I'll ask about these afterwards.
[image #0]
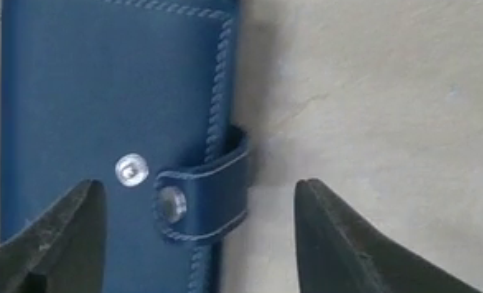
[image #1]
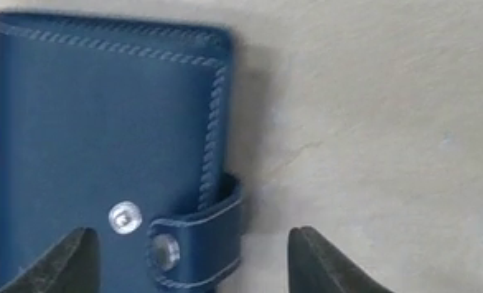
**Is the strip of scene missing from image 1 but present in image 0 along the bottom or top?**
bottom

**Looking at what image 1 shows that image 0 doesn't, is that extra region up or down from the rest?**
up

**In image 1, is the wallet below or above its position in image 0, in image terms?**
below

